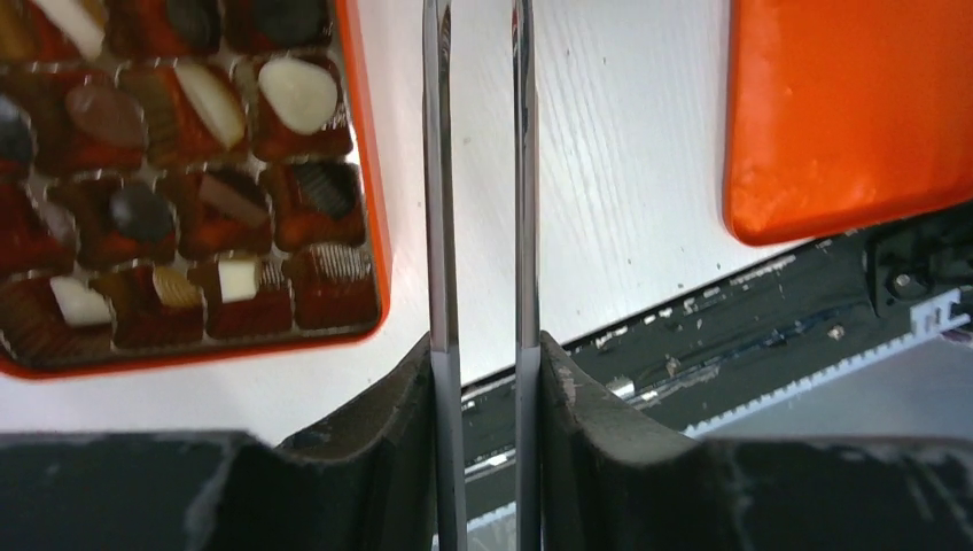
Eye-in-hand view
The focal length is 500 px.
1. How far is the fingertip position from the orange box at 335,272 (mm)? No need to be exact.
133 mm
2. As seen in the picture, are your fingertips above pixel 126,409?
yep
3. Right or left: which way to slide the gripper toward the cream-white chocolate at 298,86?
left
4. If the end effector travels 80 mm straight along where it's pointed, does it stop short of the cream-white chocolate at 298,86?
yep
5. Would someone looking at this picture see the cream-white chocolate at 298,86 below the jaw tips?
nope
